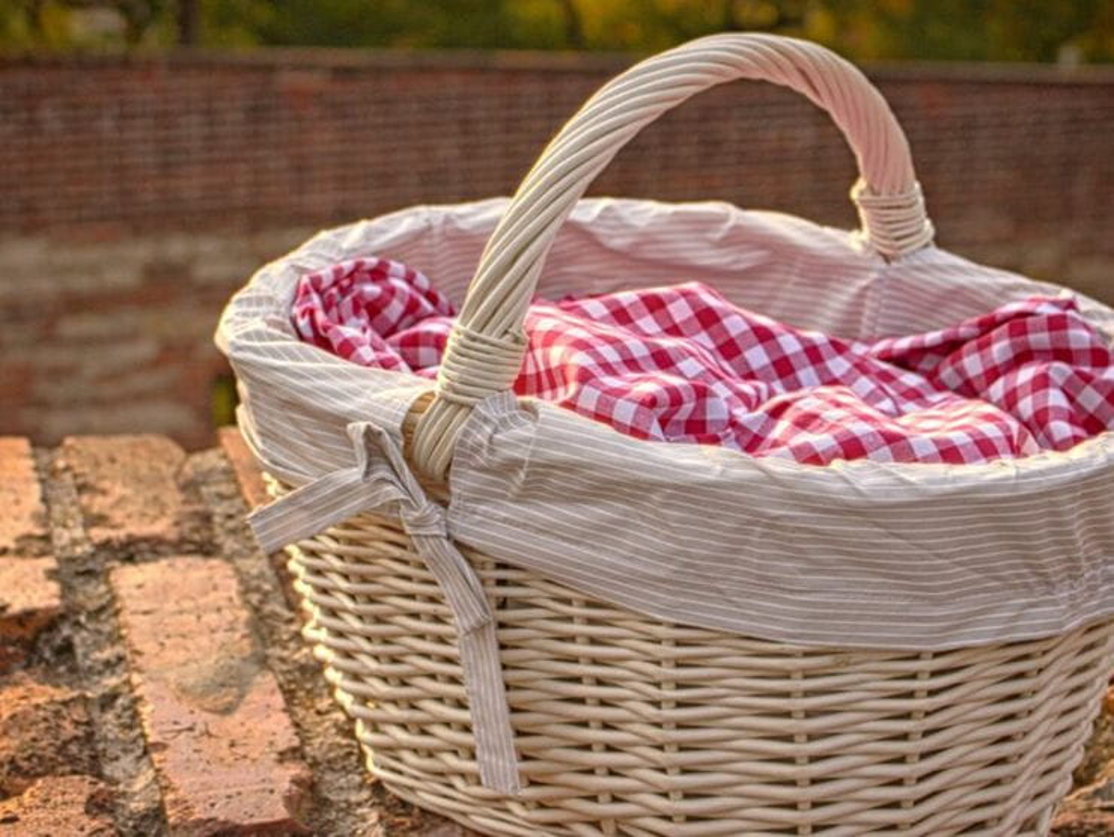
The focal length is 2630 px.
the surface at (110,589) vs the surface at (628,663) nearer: The surface at (628,663).
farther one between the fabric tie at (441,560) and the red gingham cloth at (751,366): The red gingham cloth.
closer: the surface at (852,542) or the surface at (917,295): The surface at (852,542).
